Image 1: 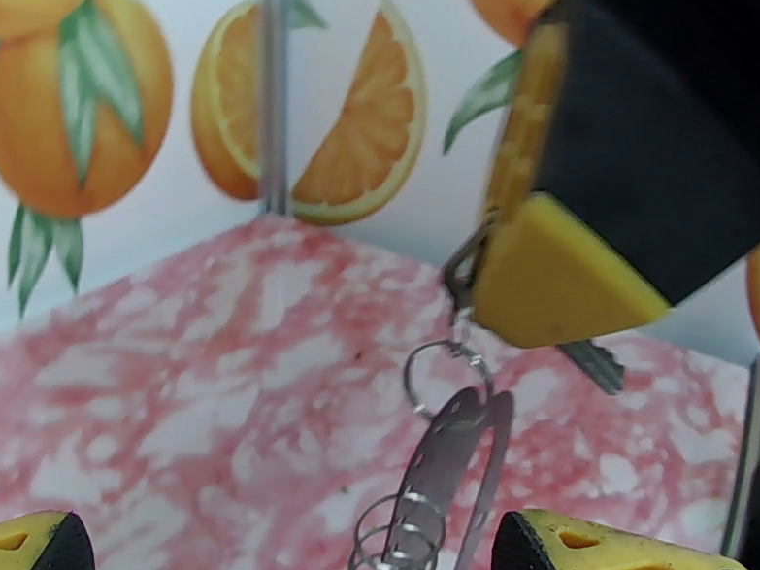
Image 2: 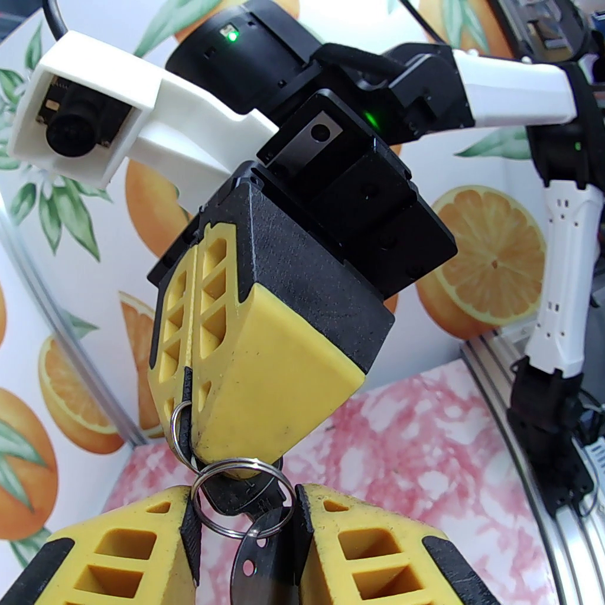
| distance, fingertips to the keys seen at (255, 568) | 23 millimeters |
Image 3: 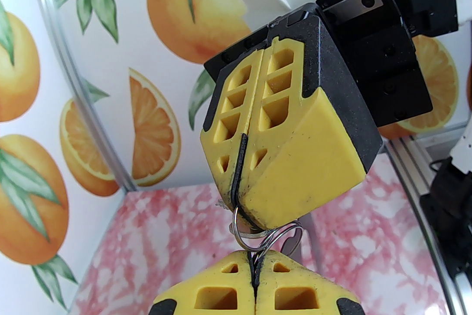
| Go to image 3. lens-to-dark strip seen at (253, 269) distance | 77 millimeters |
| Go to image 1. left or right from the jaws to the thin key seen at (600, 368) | Right |
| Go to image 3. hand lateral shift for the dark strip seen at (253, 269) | Right 4 millimeters |
